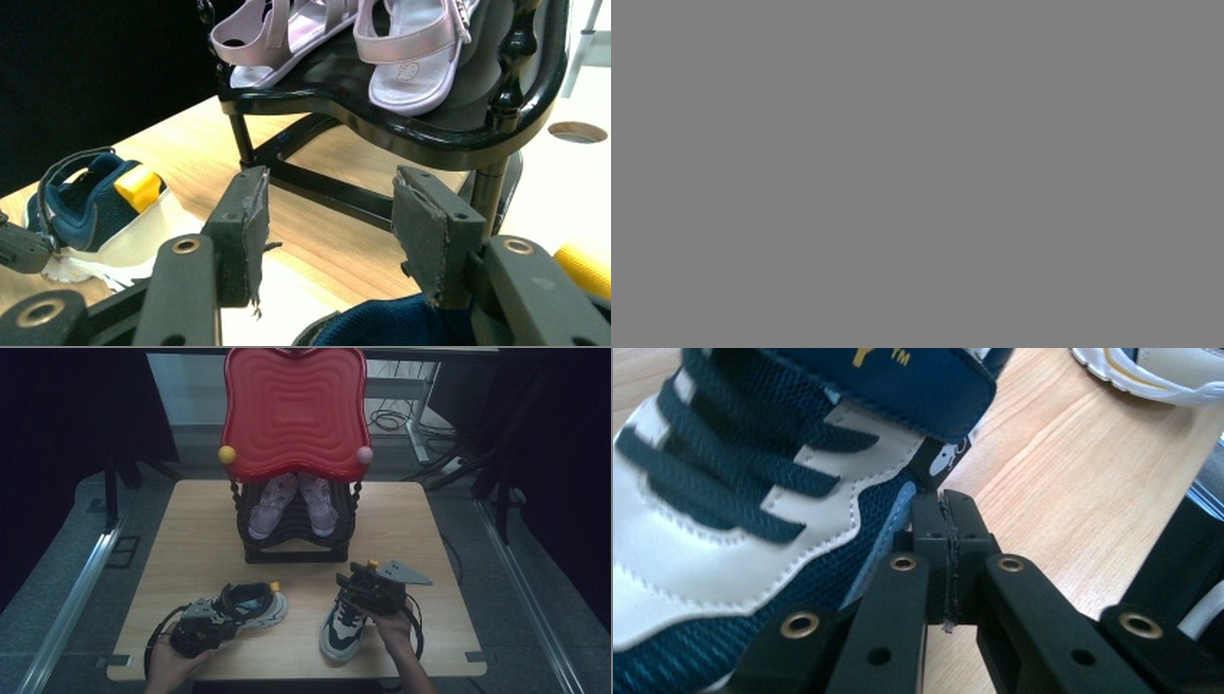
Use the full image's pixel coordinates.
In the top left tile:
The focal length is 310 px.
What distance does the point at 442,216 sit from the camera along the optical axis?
76 millimetres

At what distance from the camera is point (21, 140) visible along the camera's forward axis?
3.042ft

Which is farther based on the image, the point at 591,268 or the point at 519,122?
the point at 519,122

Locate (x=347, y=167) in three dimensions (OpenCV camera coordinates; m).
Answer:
(0.048, -0.005, 0.346)

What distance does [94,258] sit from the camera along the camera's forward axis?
252 mm

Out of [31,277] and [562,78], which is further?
[31,277]

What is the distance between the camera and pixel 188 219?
0.31m

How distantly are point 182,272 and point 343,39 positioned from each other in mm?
265

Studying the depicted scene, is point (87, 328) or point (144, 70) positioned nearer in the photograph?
point (87, 328)

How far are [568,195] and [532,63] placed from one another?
0.475 feet

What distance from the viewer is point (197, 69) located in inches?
49.95

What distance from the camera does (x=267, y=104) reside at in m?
0.27

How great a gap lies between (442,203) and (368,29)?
6.69 inches

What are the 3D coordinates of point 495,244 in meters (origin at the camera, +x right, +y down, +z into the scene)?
(0.041, 0.016, 0.067)

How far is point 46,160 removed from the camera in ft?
3.22

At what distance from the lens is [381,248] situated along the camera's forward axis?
0.25 m

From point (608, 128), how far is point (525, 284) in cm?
40.2

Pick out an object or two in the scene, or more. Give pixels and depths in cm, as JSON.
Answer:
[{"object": "black shoe rack", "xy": [404, 130], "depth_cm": 18.9}]
